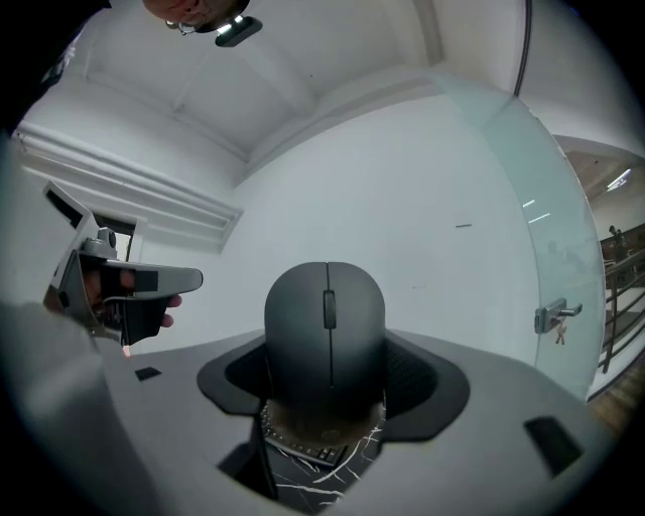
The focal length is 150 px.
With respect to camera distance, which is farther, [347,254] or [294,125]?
[294,125]

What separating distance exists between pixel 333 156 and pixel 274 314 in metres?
1.237

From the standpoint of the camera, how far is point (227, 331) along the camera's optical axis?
54.35 inches

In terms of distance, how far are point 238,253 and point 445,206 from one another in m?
1.709

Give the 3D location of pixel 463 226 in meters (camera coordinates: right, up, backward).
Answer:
(0.668, 0.147, -0.582)

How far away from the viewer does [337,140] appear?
1040 mm

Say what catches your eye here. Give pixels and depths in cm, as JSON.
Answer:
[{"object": "dark grey mouse", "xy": [325, 321], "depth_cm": 7.7}]

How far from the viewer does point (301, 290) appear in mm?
84

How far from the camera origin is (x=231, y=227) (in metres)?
1.596

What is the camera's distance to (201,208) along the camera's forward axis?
4.089 ft

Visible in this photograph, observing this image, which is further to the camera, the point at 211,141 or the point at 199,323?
the point at 211,141

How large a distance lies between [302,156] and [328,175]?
407 mm

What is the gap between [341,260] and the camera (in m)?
0.880

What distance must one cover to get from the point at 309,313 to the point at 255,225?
146.5 centimetres

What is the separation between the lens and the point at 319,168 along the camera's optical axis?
3.515 ft

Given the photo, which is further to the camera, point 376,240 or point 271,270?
point 271,270

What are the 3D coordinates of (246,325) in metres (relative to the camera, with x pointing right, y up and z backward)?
(-0.707, -0.616, -1.215)

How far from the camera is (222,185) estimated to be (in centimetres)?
166.3
